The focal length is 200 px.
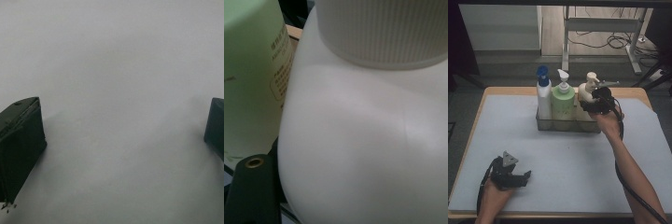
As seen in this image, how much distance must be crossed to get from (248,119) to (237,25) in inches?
1.80

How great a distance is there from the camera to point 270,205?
6.3 cm

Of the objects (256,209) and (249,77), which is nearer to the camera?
(256,209)

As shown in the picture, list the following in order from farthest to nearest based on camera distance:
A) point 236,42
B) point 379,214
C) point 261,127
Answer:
1. point 261,127
2. point 236,42
3. point 379,214

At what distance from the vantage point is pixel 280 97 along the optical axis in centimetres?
11.2

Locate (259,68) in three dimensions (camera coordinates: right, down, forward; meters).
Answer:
(-0.033, -0.019, 0.092)

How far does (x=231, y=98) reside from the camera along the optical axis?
0.299 feet

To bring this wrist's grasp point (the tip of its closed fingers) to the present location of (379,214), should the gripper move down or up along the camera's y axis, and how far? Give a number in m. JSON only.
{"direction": "down", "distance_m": 0.023}

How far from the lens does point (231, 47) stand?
0.256ft

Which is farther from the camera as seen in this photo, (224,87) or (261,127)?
(261,127)

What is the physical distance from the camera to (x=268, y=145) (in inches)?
4.57

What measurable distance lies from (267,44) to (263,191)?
0.060 meters

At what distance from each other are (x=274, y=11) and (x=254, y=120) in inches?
2.09

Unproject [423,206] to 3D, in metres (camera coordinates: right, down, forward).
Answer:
(0.025, 0.027, 0.055)

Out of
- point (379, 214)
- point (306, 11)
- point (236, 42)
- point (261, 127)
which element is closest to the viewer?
point (379, 214)

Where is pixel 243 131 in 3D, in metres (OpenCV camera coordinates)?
(-0.048, 0.010, 0.109)

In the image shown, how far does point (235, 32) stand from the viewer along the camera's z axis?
0.251 feet

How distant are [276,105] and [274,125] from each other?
0.013m

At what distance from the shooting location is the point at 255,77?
0.092 metres

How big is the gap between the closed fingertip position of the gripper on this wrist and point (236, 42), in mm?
72

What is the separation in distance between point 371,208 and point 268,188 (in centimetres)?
3.5

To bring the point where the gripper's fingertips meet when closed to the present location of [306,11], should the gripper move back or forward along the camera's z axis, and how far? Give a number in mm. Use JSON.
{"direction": "forward", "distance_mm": 1259}

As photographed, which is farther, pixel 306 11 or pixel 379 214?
pixel 306 11

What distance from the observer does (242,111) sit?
0.099 meters

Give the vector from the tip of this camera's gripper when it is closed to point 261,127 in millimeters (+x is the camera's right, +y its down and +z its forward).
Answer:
(-58, 2, 2)

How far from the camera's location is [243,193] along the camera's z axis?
0.068 metres
